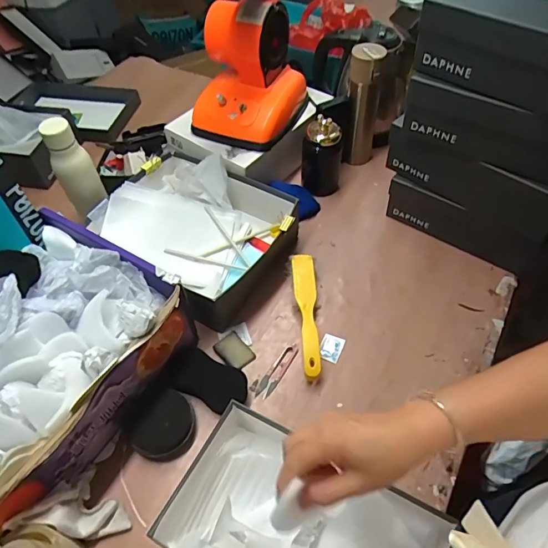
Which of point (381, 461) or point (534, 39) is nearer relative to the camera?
point (381, 461)

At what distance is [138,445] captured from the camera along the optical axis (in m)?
0.604

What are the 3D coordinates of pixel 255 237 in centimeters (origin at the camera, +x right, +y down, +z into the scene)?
(-3.4, -6.8, 82.5)

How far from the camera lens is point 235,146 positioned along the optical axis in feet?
2.732

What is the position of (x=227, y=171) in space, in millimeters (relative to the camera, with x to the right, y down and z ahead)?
(-88, -192, 825)

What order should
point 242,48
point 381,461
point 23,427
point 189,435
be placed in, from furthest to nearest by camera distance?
1. point 242,48
2. point 189,435
3. point 23,427
4. point 381,461

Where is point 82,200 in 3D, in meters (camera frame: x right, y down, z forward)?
(-0.345, -0.133, 0.798)

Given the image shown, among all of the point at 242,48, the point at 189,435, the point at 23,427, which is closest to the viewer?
the point at 23,427

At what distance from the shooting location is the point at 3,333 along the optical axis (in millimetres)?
523

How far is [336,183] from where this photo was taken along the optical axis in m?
0.920

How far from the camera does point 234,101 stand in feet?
2.679

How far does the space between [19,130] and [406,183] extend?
850 mm

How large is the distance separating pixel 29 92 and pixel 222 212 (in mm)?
736

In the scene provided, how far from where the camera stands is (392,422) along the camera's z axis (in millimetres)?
382

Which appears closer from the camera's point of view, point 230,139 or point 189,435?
point 189,435

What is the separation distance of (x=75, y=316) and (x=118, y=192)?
0.289 m

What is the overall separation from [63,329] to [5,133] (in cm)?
65.1

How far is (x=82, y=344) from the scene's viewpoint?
569 millimetres

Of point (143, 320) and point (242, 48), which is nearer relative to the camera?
point (143, 320)

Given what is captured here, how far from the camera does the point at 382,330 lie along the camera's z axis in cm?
71.7

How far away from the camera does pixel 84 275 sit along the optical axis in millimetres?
594

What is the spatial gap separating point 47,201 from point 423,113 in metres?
0.797

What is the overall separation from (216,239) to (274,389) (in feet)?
0.986
